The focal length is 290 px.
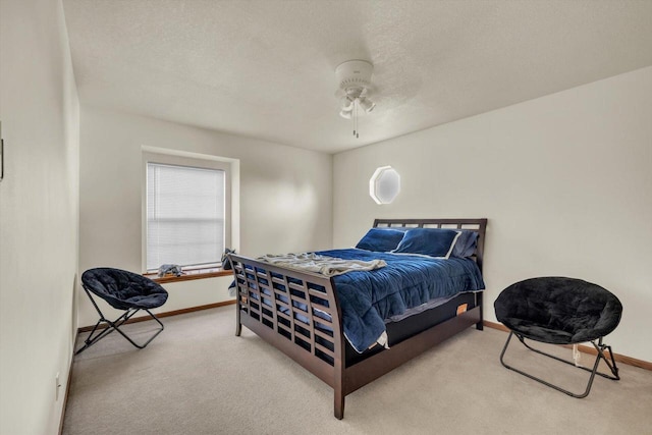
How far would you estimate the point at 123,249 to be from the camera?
3389 millimetres

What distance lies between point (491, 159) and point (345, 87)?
2.04 meters

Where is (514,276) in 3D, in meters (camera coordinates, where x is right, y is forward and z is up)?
(2.05, 3.15, -0.64)

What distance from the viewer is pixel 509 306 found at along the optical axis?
2529 mm

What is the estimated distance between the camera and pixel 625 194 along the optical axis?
2.49 m

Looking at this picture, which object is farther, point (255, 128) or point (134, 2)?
point (255, 128)

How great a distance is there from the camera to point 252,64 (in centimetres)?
232

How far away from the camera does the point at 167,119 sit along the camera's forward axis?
11.8ft

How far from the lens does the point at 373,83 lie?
8.61 feet

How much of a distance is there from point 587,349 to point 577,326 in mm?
849

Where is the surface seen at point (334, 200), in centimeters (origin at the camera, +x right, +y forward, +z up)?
(16, 548, 33)

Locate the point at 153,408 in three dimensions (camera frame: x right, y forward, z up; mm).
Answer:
(-1120, 1885, -1235)

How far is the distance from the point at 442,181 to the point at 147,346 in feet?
12.4

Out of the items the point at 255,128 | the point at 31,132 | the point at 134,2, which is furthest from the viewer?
the point at 255,128

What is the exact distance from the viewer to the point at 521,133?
311cm

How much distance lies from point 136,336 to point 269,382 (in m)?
1.74

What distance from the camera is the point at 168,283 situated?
3.62 m

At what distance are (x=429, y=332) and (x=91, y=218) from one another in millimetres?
3678

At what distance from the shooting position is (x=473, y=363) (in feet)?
8.15

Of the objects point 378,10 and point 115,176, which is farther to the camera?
point 115,176

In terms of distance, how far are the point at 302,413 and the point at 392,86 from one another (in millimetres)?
2715

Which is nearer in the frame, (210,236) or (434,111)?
(434,111)

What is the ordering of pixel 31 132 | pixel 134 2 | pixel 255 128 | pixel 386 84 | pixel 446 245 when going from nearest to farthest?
pixel 31 132 → pixel 134 2 → pixel 386 84 → pixel 446 245 → pixel 255 128
